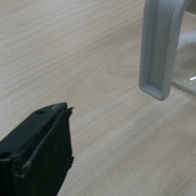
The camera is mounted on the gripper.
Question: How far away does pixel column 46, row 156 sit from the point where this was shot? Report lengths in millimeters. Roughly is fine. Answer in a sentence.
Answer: The camera is 82 mm from pixel column 46, row 156.

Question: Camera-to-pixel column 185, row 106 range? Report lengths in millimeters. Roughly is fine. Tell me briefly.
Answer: Close to 195 mm.

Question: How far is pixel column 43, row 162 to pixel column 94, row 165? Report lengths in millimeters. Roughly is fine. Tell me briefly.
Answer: ~95 mm

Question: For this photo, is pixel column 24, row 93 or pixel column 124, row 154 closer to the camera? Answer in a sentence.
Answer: That would be pixel column 124, row 154.

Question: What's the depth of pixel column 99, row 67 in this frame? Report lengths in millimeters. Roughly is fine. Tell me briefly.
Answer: Looks like 237 mm.

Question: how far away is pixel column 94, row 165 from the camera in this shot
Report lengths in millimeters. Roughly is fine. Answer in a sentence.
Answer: Pixel column 94, row 165 sits about 171 mm away.

